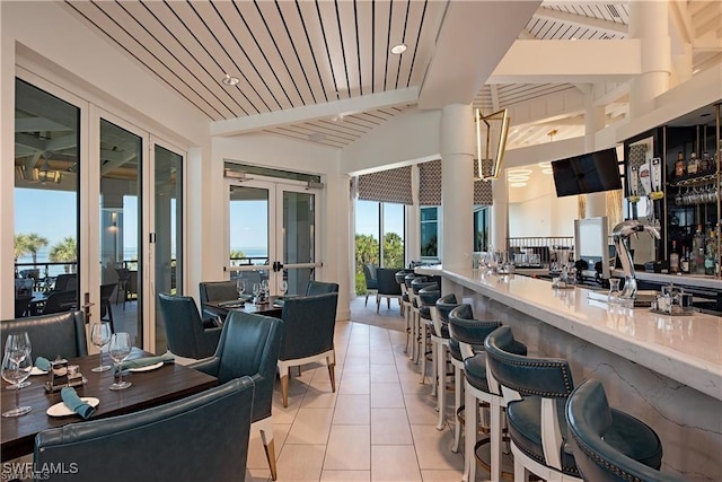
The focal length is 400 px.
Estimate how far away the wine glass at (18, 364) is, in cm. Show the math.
Edge pixels: (18, 332), (17, 389)
True size ≈ 24.6 cm
Size in pixels = √((18 − 17)² + (389 − 332)²) = 57 px
Depth = focal length × true size ÷ size in pixels = 400 × 24.6 ÷ 57 = 172.6 cm
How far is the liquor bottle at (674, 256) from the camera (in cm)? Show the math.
Edge pixels: (673, 239), (674, 273)
True size ≈ 36.5 cm
Size in pixels = √((674 − 673)² + (273 − 239)²) = 34 px
Depth = focal length × true size ÷ size in pixels = 400 × 36.5 ÷ 34 = 429.4 cm
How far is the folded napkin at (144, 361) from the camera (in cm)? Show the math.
Edge pixels: (121, 367), (174, 359)
True size ≈ 28.2 cm
Size in pixels = √((174 − 121)² + (367 − 359)²) = 54 px
Depth = focal length × true size ÷ size in pixels = 400 × 28.2 ÷ 54 = 208.9 cm
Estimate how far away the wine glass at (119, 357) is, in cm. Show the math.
Edge pixels: (119, 332), (119, 390)
True size ≈ 27.2 cm
Size in pixels = 390 − 332 = 58 px
Depth = focal length × true size ÷ size in pixels = 400 × 27.2 ÷ 58 = 187.6 cm
